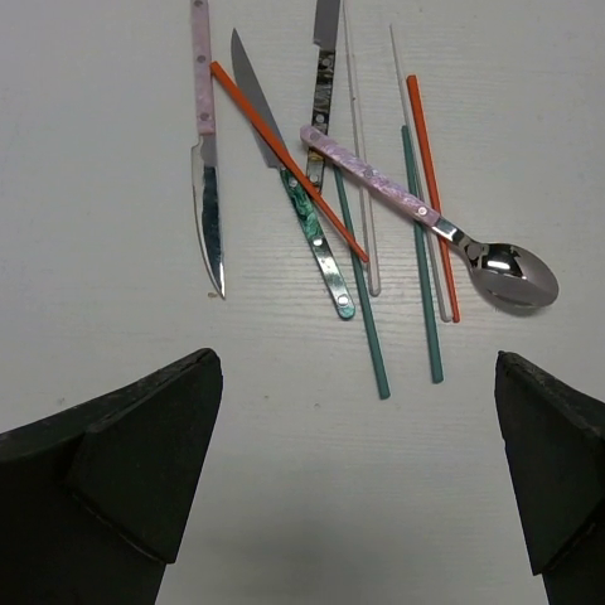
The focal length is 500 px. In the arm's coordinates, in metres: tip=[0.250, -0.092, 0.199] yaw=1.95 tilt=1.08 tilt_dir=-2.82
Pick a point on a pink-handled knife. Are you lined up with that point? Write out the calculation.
Pink-handled knife: at (204, 151)
Spot straight below the gripper: (342, 384)
Error right in the picture ≈ -0.101 m
Error up in the picture ≈ 0.165 m
Picture right, in the arm's axes = (cos(yaw), sin(yaw)) = (cos(1.95), sin(1.95)) = (-0.370, 0.929)
Picture up, in the arm's axes = (-sin(yaw), cos(yaw)) = (-0.929, -0.370)
Move = error right * picture right + error up * picture up = -0.101 * (-0.370, 0.929) + 0.165 * (-0.929, -0.370) = (-0.116, -0.155) m
Goal = tip + move = (0.250, -0.092) + (-0.116, -0.155) = (0.134, -0.247) m
Distance to move = sqrt((-0.116)^2 + (-0.155)^2) = 0.194 m
Lined up (within 0.02 m)? 0.194 >= 0.02, so no
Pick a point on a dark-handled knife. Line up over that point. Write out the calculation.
Dark-handled knife: at (323, 76)
Spot straight below the gripper: (342, 384)
Error right in the picture ≈ -0.017 m
Error up in the picture ≈ 0.224 m
Picture right, in the arm's axes = (cos(yaw), sin(yaw)) = (cos(1.95), sin(1.95)) = (-0.370, 0.929)
Picture up, in the arm's axes = (-sin(yaw), cos(yaw)) = (-0.929, -0.370)
Move = error right * picture right + error up * picture up = -0.017 * (-0.370, 0.929) + 0.224 * (-0.929, -0.370) = (-0.202, -0.099) m
Goal = tip + move = (0.250, -0.092) + (-0.202, -0.099) = (0.048, -0.191) m
Distance to move = sqrt((-0.202)^2 + (-0.099)^2) = 0.225 m
Lined up before the move (within 0.02 m)? 0.225 >= 0.02, so no
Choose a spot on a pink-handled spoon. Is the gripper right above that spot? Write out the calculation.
Pink-handled spoon: at (409, 208)
Spot straight below the gripper: (342, 384)
Error right in the picture ≈ 0.045 m
Error up in the picture ≈ 0.121 m
Picture right, in the arm's axes = (cos(yaw), sin(yaw)) = (cos(1.95), sin(1.95)) = (-0.370, 0.929)
Picture up, in the arm's axes = (-sin(yaw), cos(yaw)) = (-0.929, -0.370)
Move = error right * picture right + error up * picture up = 0.045 * (-0.370, 0.929) + 0.121 * (-0.929, -0.370) = (-0.129, -0.003) m
Goal = tip + move = (0.250, -0.092) + (-0.129, -0.003) = (0.121, -0.095) m
Distance to move = sqrt((-0.129)^2 + (-0.003)^2) = 0.129 m
Lined up (within 0.02 m)? 0.129 >= 0.02, so no
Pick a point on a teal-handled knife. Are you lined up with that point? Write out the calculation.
Teal-handled knife: at (301, 202)
Spot straight below the gripper: (342, 384)
Error right in the picture ≈ -0.030 m
Error up in the picture ≈ 0.126 m
Picture right, in the arm's axes = (cos(yaw), sin(yaw)) = (cos(1.95), sin(1.95)) = (-0.370, 0.929)
Picture up, in the arm's axes = (-sin(yaw), cos(yaw)) = (-0.929, -0.370)
Move = error right * picture right + error up * picture up = -0.030 * (-0.370, 0.929) + 0.126 * (-0.929, -0.370) = (-0.106, -0.074) m
Goal = tip + move = (0.250, -0.092) + (-0.106, -0.074) = (0.144, -0.166) m
Distance to move = sqrt((-0.106)^2 + (-0.074)^2) = 0.129 m
Lined up (within 0.02 m)? 0.129 >= 0.02, so no
